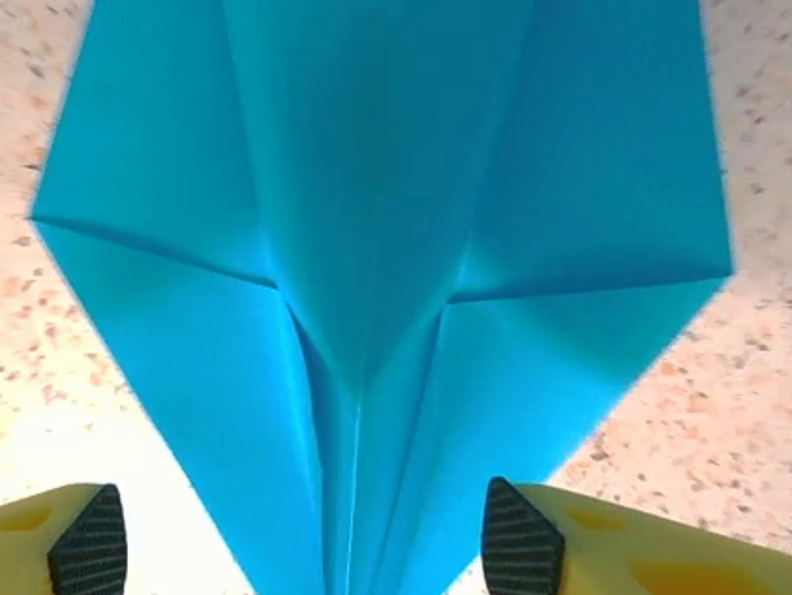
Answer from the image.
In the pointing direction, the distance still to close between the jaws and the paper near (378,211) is 46mm.
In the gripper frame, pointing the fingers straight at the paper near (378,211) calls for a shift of 12mm to the right and 23mm up.
